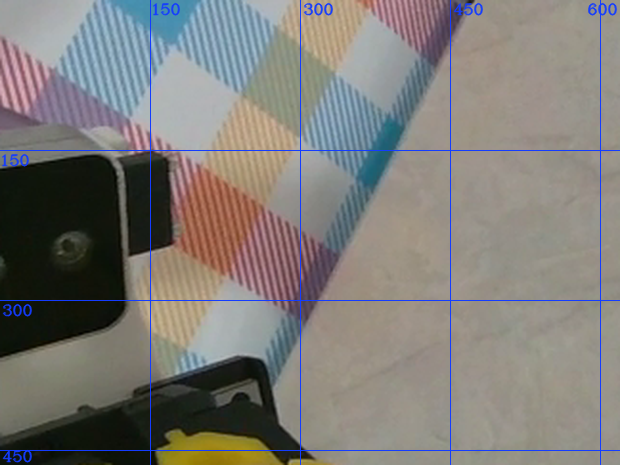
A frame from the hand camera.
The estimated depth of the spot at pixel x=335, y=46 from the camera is 33.7 in.
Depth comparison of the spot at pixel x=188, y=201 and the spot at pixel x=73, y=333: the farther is the spot at pixel x=188, y=201.
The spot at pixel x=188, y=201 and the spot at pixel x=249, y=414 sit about 25.0 in from each other.
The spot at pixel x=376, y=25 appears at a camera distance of 34.7 in.
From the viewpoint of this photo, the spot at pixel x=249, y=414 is 6.2 in away.
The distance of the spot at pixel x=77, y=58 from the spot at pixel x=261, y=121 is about 8.1 in.
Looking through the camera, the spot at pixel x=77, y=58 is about 28.0 in away.
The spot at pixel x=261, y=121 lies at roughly 32.1 in from the camera.
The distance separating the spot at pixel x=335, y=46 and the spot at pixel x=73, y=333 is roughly 28.9 in.
